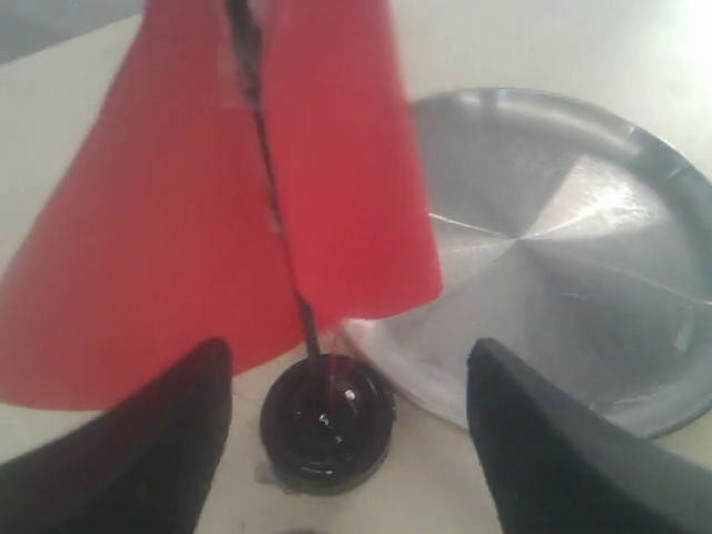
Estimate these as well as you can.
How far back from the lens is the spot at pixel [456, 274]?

34.4 centimeters.

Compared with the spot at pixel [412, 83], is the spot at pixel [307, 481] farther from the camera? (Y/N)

N.

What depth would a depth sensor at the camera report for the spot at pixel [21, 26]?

68.5 centimeters.

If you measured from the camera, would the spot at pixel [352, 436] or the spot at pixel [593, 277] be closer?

The spot at pixel [352, 436].

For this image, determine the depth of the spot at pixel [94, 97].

46.6 centimeters.

